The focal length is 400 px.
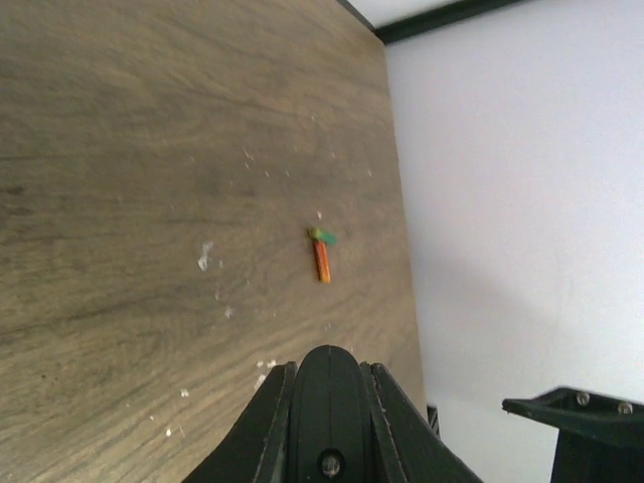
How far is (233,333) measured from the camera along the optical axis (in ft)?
0.96

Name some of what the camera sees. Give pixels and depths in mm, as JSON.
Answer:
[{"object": "bench", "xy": [121, 150], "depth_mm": 221}]

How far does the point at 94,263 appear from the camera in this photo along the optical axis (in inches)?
7.97

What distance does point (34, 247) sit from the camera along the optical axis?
7.02 inches

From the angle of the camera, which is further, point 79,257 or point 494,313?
point 494,313

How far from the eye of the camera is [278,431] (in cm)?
6.9

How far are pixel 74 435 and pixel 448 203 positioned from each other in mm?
653

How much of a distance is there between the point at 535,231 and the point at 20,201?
2.272 ft

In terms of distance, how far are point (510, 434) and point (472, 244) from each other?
0.37 meters

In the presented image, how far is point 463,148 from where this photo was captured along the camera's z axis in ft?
2.27

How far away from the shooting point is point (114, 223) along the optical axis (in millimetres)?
214

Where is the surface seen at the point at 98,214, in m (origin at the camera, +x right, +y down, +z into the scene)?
(-0.120, -0.016, 0.206)

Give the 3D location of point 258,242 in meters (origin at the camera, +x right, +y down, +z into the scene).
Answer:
(-0.056, -0.002, 0.326)

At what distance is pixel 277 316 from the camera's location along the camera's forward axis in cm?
34.1

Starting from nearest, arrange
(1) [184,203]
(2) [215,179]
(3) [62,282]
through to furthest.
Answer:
(3) [62,282] → (1) [184,203] → (2) [215,179]

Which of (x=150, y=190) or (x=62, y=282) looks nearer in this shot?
(x=62, y=282)

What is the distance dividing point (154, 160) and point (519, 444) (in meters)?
0.80

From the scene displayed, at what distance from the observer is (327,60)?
474 mm
